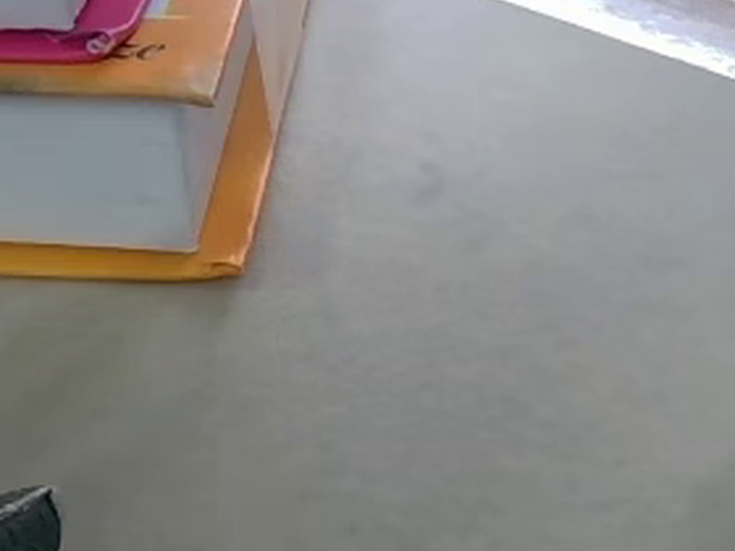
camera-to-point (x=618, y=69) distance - 195 mm
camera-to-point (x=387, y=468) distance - 123 mm
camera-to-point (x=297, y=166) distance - 167 mm
